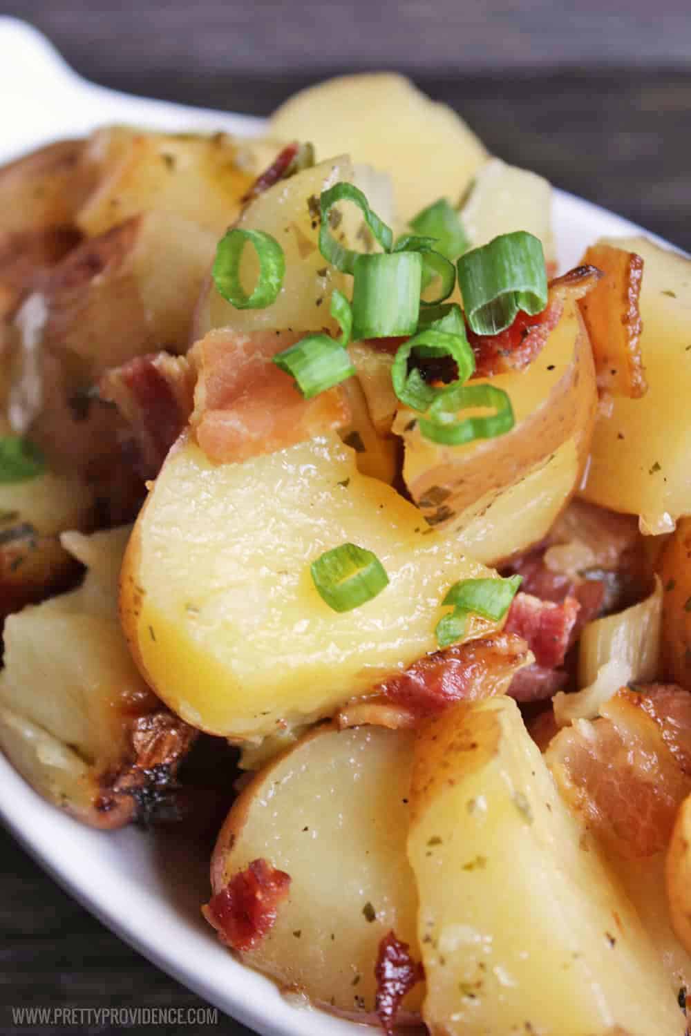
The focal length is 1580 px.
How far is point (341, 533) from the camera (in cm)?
20.5
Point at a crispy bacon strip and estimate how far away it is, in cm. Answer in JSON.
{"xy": [254, 397], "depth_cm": 20.6}
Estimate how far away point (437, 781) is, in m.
0.196
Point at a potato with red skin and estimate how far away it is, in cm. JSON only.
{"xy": [329, 862], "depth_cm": 20.3}
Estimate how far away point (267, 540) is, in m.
0.202
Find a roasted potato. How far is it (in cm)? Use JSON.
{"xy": [267, 595], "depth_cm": 20.0}
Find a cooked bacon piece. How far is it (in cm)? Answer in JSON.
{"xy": [458, 675], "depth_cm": 20.5}
